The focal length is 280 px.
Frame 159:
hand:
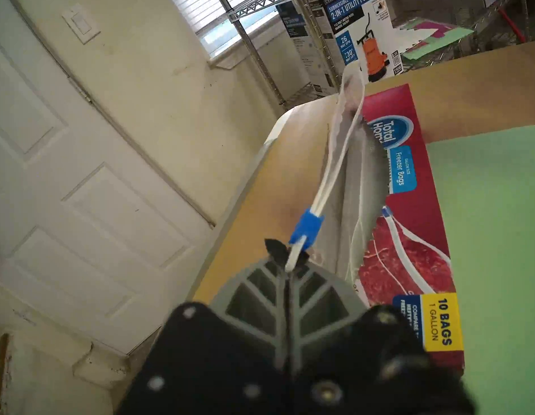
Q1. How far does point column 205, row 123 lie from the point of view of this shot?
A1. 41.0 inches.

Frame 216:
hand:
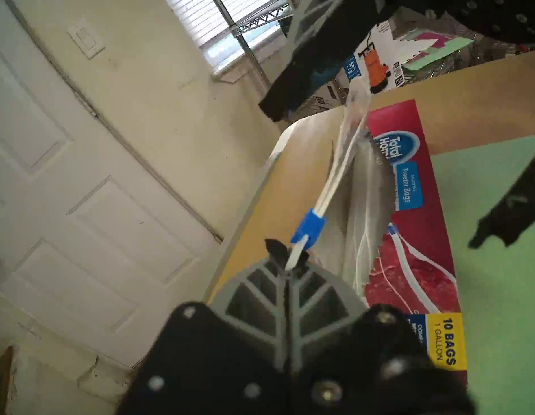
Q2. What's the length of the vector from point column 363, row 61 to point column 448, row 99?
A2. 16.7 inches.

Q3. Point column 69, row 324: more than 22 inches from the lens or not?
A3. Yes.

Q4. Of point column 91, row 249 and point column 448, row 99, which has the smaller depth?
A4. Point column 448, row 99.

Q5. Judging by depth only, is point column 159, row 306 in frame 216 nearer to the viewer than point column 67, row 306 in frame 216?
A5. No.

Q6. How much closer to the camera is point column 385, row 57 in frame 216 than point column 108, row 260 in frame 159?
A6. 17.3 inches.

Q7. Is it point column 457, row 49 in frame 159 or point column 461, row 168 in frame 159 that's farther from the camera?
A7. Point column 457, row 49 in frame 159.

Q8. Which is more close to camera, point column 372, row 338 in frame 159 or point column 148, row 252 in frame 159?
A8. Point column 372, row 338 in frame 159.

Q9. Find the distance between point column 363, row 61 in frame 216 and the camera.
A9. 27.1 inches.

